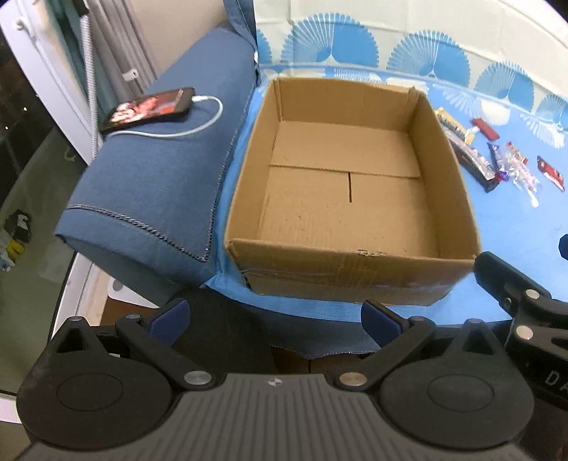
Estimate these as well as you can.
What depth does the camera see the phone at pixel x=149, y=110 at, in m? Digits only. 0.337
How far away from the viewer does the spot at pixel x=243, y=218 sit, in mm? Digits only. 306
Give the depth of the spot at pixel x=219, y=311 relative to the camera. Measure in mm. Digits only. 319
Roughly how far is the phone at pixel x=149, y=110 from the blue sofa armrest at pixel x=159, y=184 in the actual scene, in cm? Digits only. 14.3
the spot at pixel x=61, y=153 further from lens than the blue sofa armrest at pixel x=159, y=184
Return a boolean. True
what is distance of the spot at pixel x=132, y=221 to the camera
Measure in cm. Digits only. 26.8
